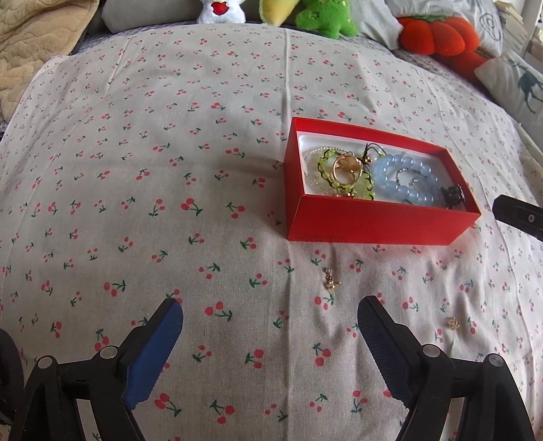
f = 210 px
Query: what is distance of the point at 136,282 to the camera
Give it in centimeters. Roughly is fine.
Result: 16 centimeters
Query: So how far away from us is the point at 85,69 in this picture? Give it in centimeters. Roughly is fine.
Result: 31 centimeters
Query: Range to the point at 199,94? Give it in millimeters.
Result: 289 millimeters
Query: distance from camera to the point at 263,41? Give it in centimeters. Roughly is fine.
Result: 35 centimeters
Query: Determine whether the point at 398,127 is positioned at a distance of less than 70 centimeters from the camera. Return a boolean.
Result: true
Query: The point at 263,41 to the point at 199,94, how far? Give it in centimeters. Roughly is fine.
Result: 18 centimeters
